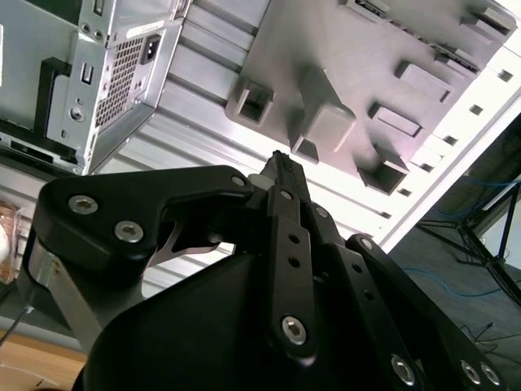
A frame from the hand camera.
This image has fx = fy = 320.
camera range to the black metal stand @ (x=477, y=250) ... 117.5 cm
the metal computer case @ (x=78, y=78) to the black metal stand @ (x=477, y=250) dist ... 137.4 cm
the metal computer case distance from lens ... 17.9 cm
